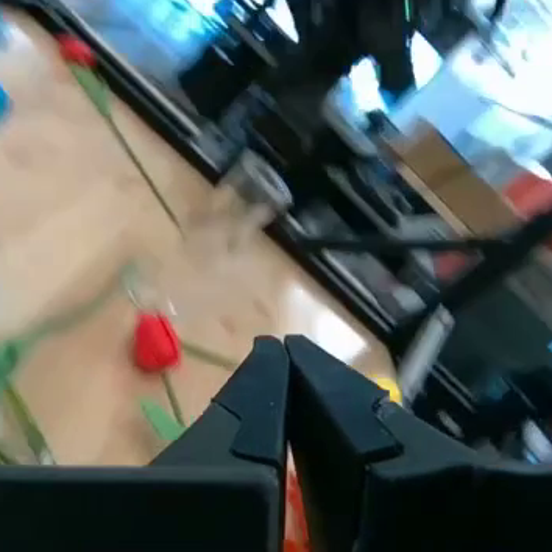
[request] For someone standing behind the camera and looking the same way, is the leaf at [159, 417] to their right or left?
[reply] left
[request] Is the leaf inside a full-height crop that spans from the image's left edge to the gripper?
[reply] yes
